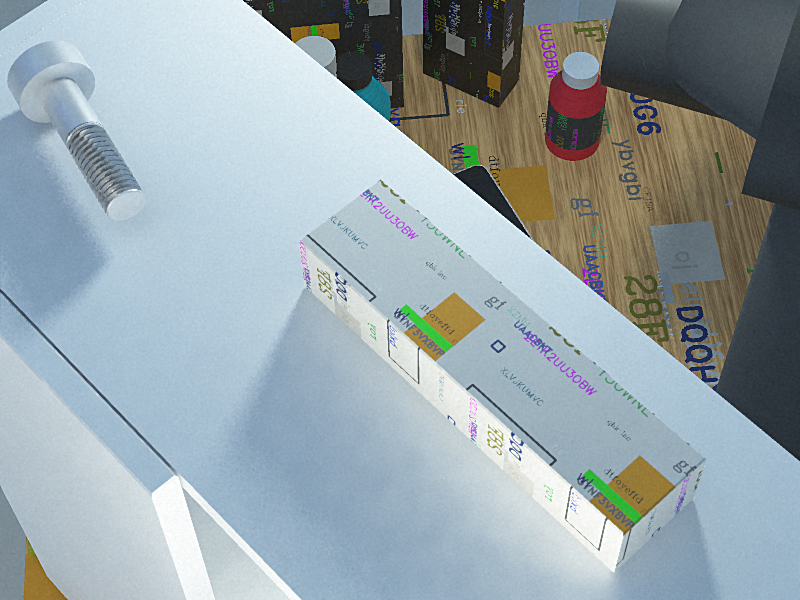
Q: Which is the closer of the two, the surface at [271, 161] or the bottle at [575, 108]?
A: It's the surface at [271, 161].
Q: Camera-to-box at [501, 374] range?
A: 65.1 centimetres or so.
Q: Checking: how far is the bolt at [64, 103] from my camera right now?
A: Roughly 74.3 centimetres.
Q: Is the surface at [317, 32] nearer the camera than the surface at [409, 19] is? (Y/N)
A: Y
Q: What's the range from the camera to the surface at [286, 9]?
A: Around 131.6 centimetres.
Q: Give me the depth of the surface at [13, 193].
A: I'd estimate 75.1 centimetres.
